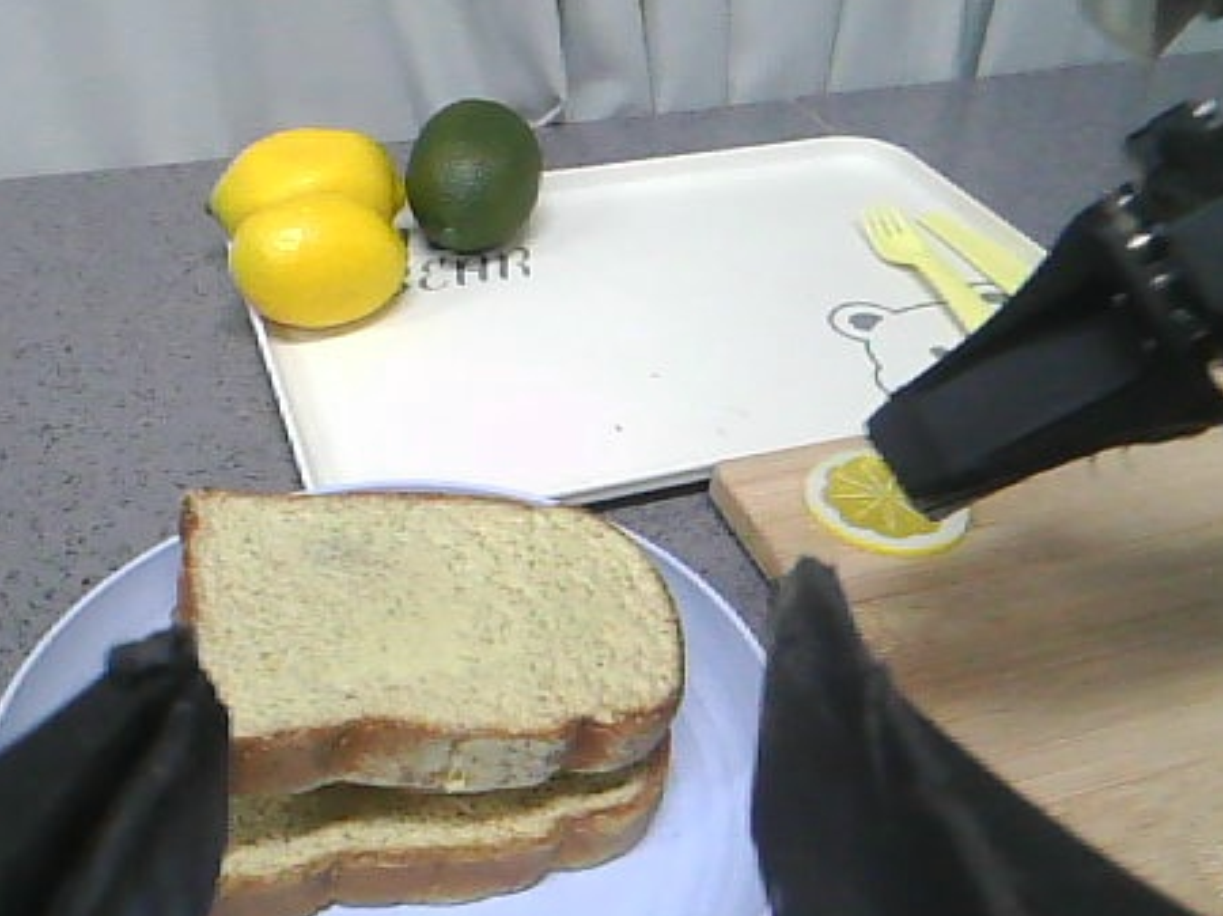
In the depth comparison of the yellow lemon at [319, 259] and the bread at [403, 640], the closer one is the bread.
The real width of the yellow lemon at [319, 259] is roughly 7.6 cm.
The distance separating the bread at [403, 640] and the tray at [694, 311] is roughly 30.3 cm.
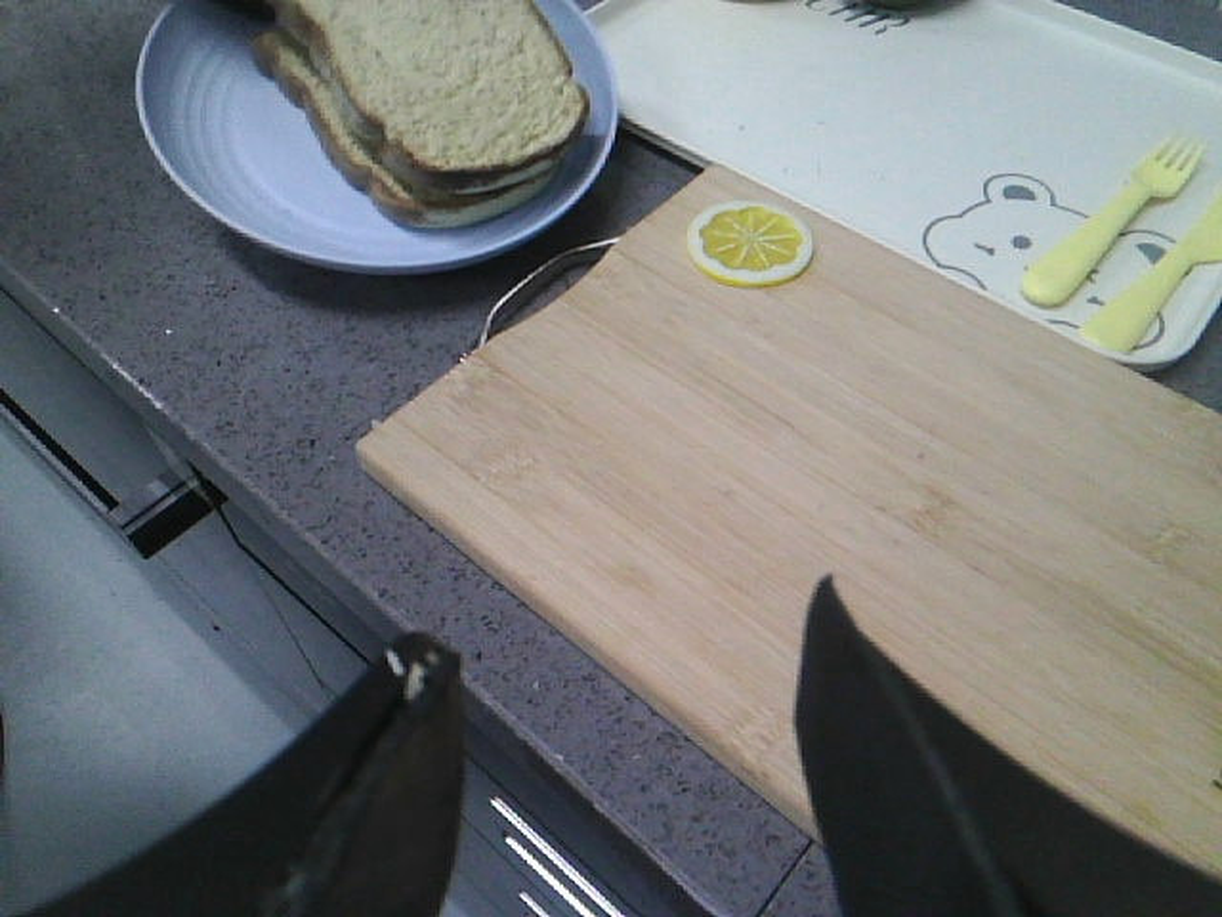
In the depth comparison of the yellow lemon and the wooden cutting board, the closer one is the wooden cutting board.
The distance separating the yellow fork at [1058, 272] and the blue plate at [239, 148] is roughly 41.3 cm.
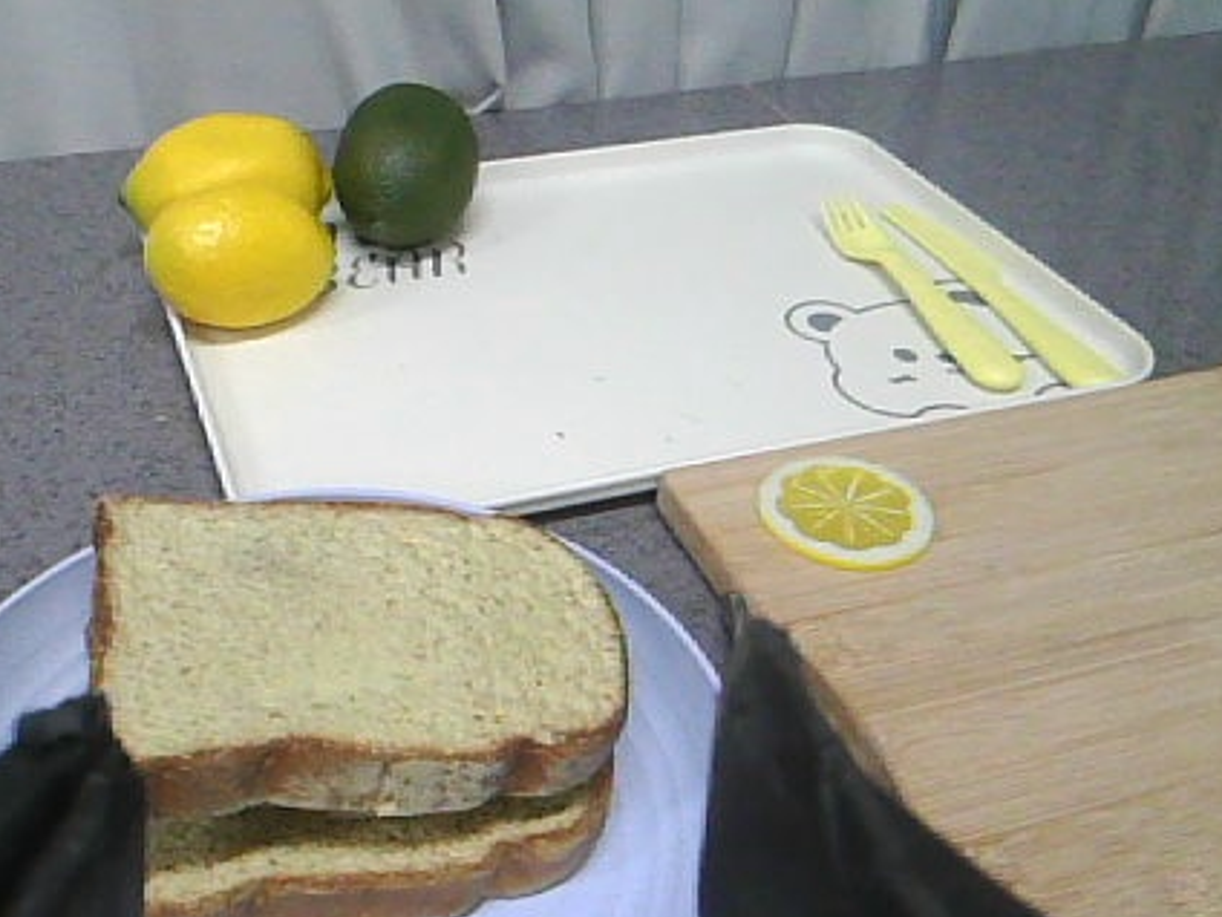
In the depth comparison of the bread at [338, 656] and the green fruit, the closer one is the bread.
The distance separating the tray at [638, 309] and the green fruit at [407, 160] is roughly 12.0 cm.
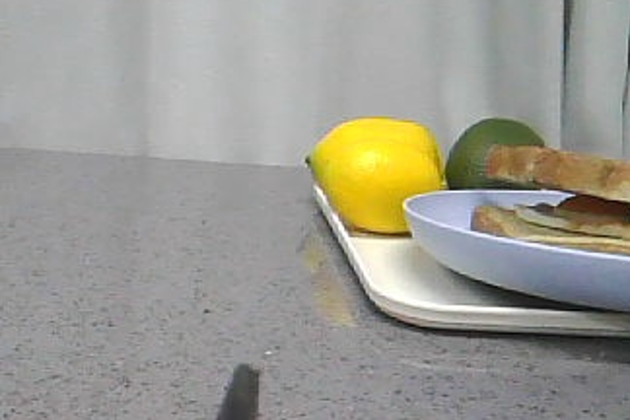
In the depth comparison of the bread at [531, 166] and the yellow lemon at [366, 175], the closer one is the bread.
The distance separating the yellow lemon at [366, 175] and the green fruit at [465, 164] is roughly 9.6 cm.
